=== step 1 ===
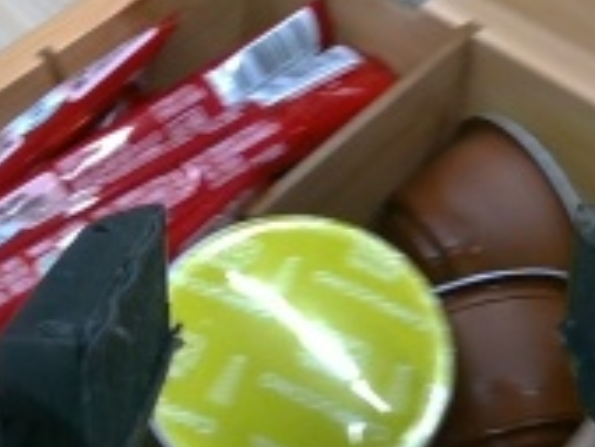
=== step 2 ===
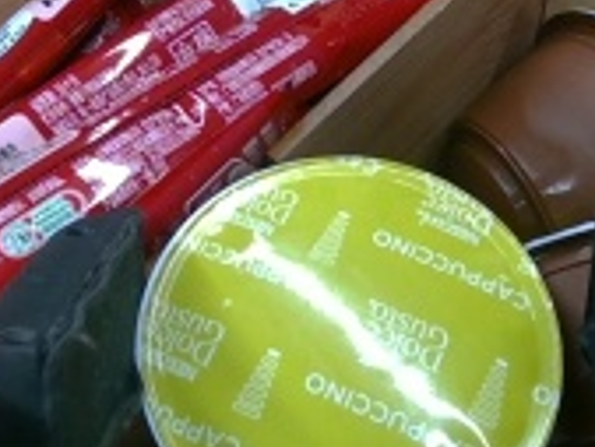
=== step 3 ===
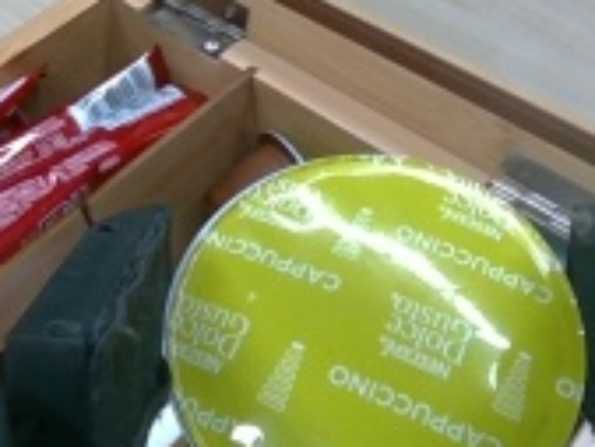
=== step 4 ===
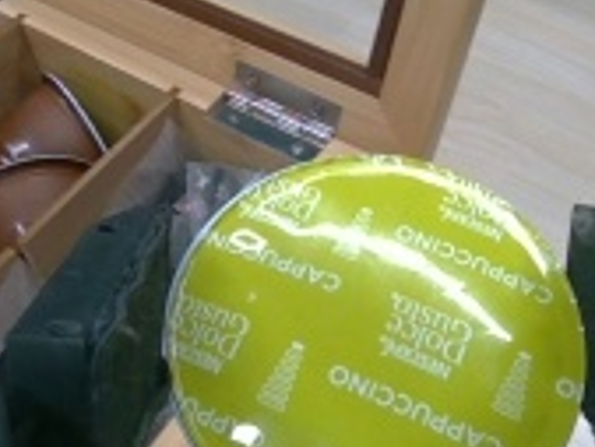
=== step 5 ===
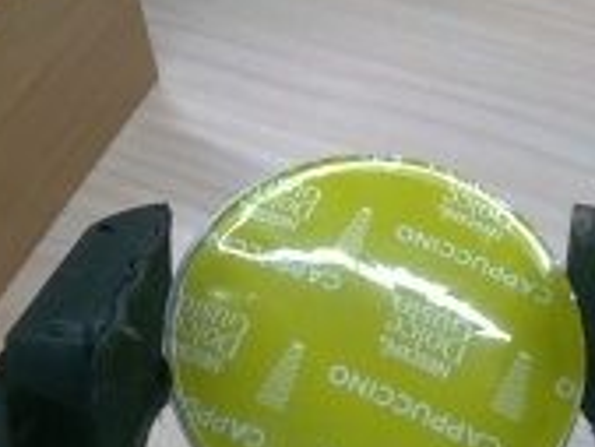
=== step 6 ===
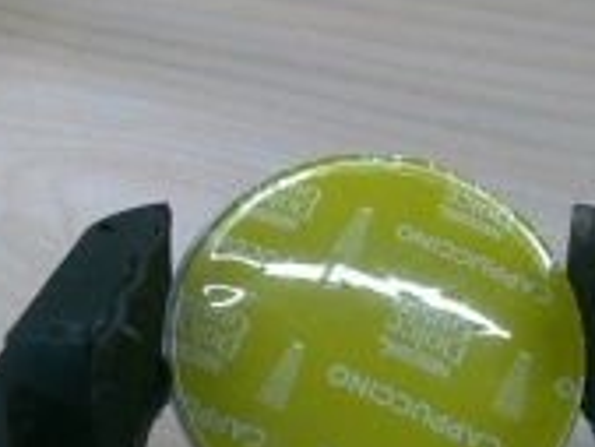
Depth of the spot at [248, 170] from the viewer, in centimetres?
about 18.0 centimetres
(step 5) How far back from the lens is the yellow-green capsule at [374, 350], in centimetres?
about 8.4 centimetres
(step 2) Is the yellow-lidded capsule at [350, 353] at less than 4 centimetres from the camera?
nope
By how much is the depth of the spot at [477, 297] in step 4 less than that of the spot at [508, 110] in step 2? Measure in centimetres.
4.9 centimetres
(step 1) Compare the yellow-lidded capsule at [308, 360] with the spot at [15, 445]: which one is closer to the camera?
the spot at [15, 445]
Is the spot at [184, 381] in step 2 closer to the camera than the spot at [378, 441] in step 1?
yep
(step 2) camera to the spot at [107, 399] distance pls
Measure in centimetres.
about 7.6 centimetres
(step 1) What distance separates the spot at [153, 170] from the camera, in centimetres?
about 15.8 centimetres
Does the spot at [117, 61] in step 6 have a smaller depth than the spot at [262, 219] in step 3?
nope
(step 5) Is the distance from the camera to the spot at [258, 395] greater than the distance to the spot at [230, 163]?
nope
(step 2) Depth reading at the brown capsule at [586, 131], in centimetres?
about 12.6 centimetres
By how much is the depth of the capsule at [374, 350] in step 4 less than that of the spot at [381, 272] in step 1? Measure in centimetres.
5.6 centimetres
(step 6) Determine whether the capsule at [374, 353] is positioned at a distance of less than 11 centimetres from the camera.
yep
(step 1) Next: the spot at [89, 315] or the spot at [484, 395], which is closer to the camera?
the spot at [89, 315]
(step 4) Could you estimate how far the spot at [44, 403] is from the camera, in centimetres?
about 6.9 centimetres
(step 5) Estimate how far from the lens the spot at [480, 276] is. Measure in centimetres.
about 8.6 centimetres
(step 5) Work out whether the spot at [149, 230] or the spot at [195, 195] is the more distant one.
the spot at [195, 195]
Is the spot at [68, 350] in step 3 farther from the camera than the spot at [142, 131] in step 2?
nope
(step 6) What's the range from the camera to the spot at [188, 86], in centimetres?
about 19.5 centimetres
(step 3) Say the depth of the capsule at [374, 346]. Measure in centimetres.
about 8.4 centimetres
